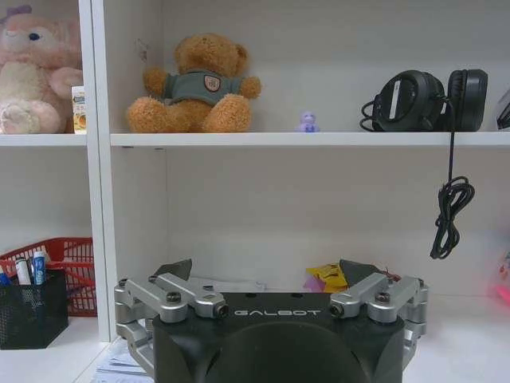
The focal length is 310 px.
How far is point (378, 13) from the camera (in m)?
0.643
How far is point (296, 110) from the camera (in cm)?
68.4
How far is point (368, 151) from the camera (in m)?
0.675
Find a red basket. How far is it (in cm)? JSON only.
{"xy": [72, 254], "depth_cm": 75.4}
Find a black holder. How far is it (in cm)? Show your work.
Pixel: (33, 310)
Edge pixels: (34, 285), (34, 348)
Size in pixels = 348 - 285 = 63 px
Actual size ≈ 10.6 cm
Distance from the camera = focal length · actual size / size in pixels = 310 · 10.6 / 63 = 52.2 cm
